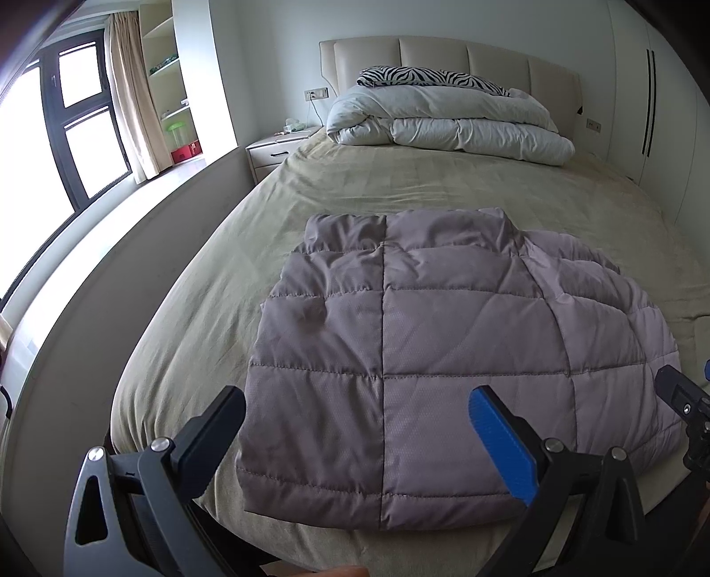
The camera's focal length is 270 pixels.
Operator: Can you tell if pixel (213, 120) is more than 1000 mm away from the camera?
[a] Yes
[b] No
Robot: a
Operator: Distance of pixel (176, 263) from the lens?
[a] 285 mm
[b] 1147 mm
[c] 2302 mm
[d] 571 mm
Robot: b
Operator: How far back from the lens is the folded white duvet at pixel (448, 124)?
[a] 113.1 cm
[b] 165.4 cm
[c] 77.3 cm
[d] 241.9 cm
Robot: c
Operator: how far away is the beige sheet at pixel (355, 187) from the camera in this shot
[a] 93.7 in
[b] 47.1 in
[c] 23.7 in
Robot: c
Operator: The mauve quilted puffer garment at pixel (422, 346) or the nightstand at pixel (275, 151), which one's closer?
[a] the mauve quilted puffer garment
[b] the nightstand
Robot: a
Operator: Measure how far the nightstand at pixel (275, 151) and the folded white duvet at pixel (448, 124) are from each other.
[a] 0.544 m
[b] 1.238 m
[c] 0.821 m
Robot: b
